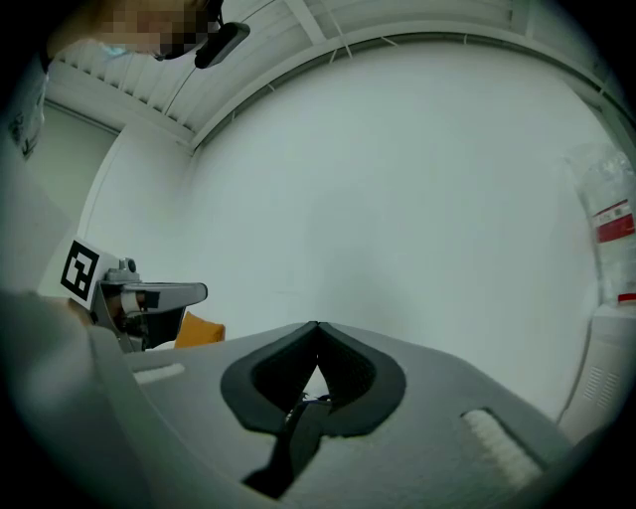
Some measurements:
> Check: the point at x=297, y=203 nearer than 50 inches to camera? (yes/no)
Yes.
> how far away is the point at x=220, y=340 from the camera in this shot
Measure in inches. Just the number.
24
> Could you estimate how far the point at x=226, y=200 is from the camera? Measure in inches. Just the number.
31
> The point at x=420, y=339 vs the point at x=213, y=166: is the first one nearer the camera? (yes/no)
Yes.
